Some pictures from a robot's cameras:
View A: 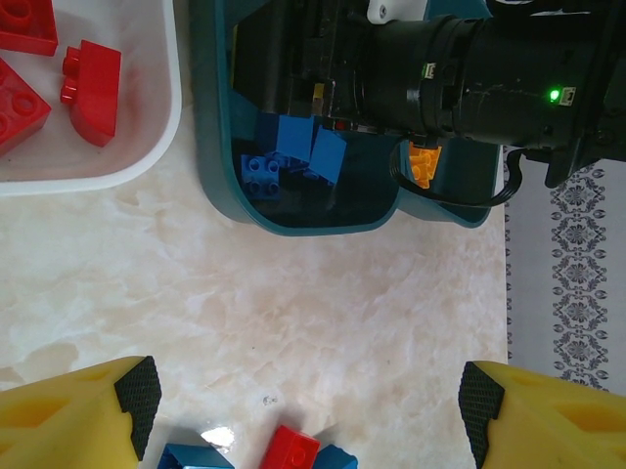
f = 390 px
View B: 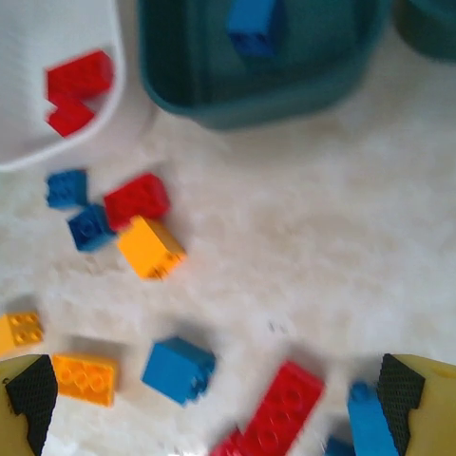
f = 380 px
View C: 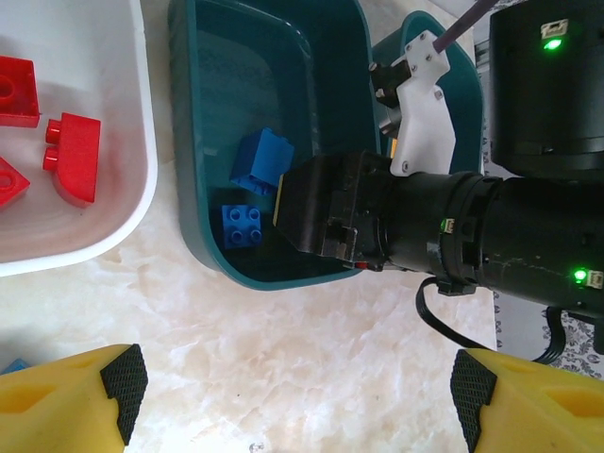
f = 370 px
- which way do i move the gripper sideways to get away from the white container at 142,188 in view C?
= right
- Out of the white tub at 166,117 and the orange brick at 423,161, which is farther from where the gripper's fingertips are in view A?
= orange brick
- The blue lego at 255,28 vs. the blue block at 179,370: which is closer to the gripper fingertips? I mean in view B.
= blue block
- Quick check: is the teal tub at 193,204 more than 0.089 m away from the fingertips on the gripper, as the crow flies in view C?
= yep
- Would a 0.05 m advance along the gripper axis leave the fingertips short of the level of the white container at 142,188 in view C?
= yep
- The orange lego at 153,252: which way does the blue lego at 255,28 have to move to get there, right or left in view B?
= left
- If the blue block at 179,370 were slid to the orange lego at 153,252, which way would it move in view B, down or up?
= up
